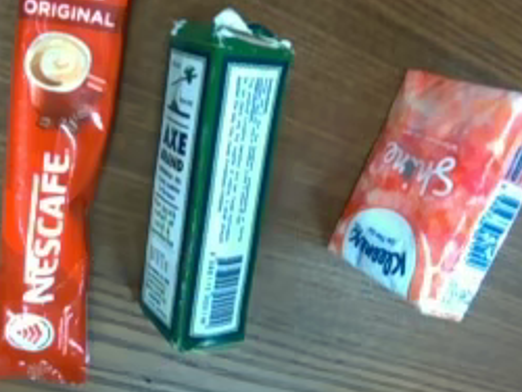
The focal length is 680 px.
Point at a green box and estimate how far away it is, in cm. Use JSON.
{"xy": [232, 59], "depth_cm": 18.2}
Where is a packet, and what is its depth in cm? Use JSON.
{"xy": [468, 134], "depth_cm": 21.4}
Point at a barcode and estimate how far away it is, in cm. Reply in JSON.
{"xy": [228, 267], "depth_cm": 20.6}
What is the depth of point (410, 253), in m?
0.22
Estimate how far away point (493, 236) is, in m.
0.21
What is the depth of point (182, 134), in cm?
19.8
